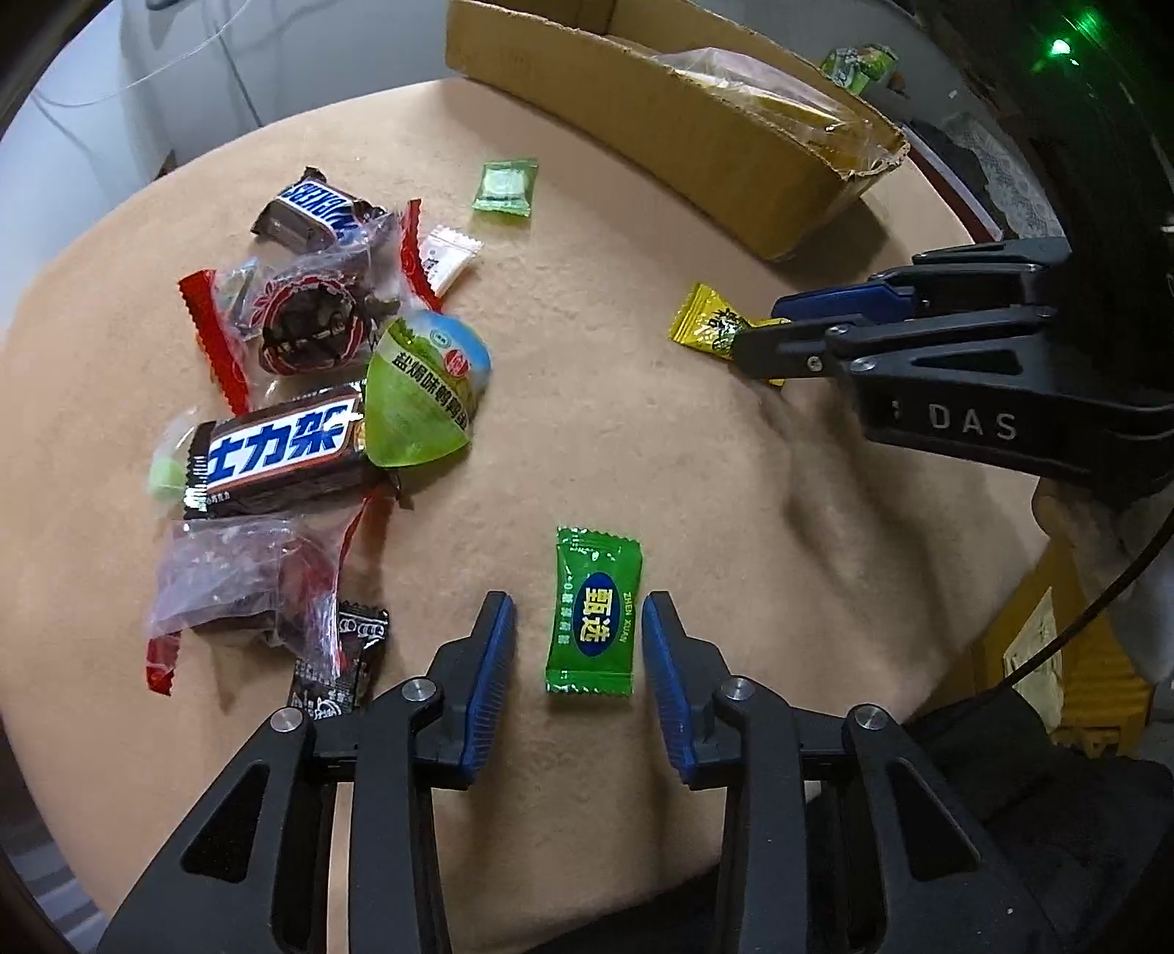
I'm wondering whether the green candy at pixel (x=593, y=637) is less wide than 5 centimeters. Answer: Yes
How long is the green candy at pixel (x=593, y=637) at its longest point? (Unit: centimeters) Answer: 4.5
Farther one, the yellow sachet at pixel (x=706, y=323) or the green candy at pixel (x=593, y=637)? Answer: yellow sachet
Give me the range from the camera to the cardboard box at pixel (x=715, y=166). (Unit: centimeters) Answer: 15.0
